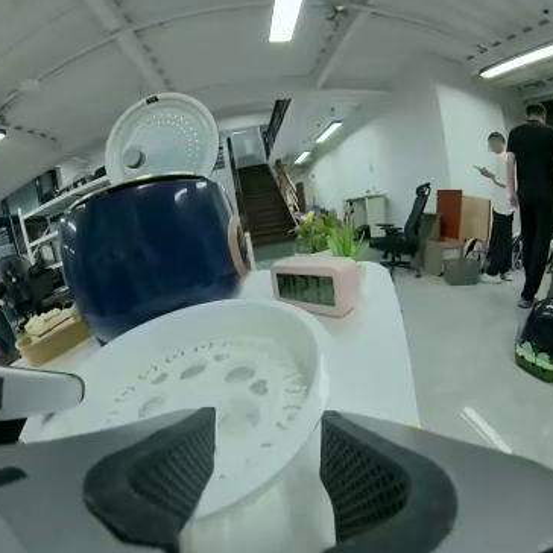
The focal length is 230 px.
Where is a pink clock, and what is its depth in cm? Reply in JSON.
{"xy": [316, 284], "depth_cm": 31.2}
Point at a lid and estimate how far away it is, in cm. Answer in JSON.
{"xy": [167, 132], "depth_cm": 40.9}
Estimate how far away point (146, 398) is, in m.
0.185
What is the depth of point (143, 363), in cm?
21.4
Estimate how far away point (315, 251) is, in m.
0.440
